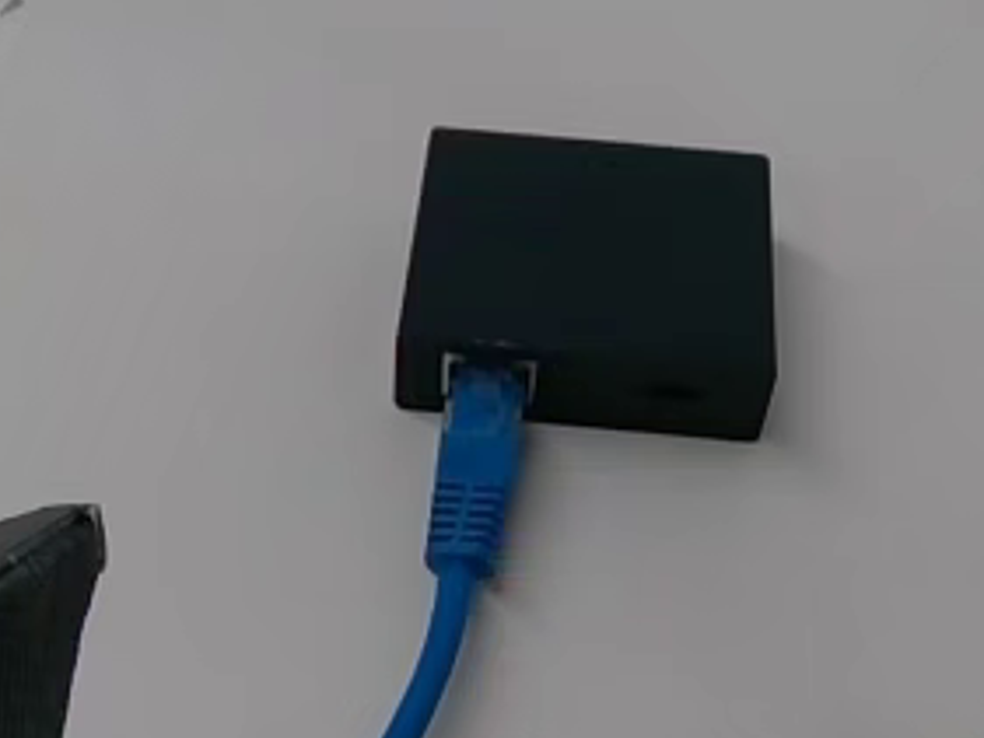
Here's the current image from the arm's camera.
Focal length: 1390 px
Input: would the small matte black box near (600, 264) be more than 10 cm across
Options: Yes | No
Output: No
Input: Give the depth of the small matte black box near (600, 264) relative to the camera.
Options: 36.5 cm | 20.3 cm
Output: 20.3 cm
